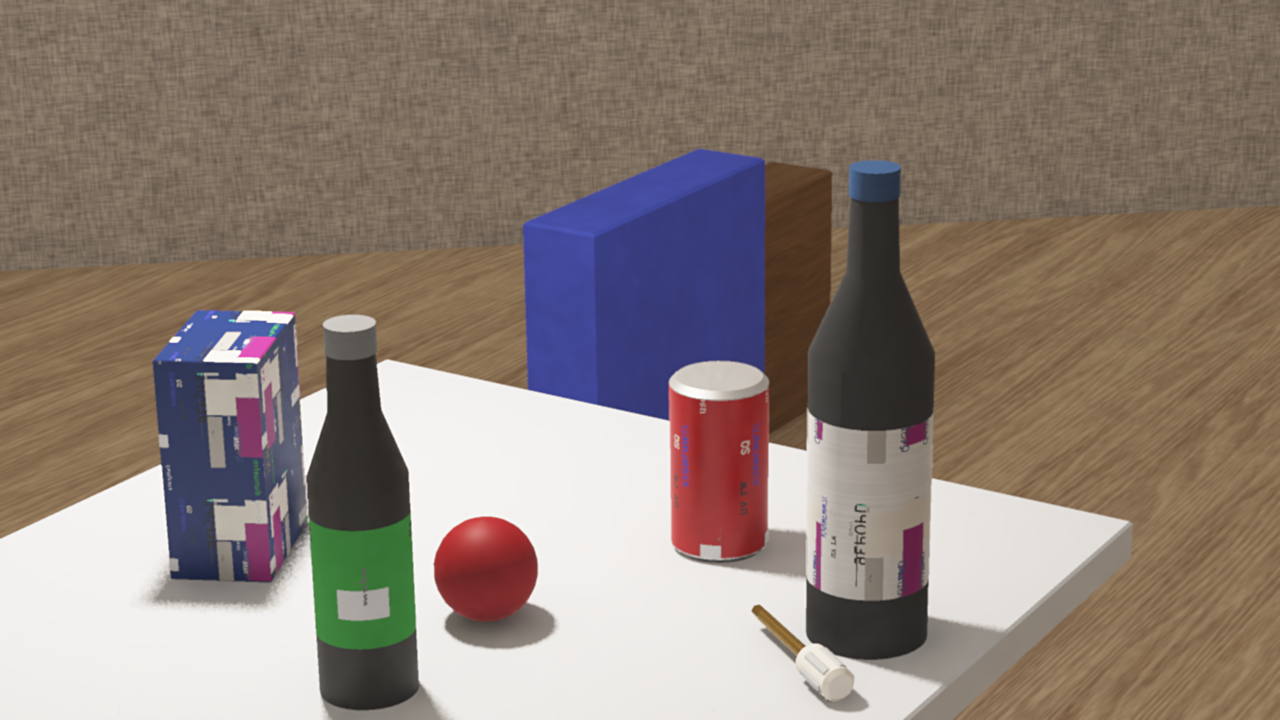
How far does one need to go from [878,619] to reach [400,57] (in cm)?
358.9

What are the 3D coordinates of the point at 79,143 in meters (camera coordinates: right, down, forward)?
(-1.107, -0.428, 4.946)

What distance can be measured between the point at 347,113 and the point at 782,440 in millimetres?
1374

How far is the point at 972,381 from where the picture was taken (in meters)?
4.334

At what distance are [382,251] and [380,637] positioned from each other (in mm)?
3677

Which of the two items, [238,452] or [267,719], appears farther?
[238,452]

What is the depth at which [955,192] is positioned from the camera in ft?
17.132

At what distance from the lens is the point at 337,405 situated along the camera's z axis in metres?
1.430

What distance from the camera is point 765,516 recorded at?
1.675m

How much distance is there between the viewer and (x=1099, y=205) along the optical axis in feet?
17.303

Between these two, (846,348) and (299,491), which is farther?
(299,491)

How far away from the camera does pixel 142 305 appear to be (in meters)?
4.792

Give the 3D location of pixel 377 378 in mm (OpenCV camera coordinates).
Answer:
(-151, 11, 1435)

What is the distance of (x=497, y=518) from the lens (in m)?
1.578

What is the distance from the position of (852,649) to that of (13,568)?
569mm

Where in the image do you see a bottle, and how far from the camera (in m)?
[360, 534], 1.439 m

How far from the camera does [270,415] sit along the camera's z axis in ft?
5.359

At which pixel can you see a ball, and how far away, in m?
[485, 568], 1.551 m

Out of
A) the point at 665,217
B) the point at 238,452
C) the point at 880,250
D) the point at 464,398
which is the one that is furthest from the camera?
the point at 665,217
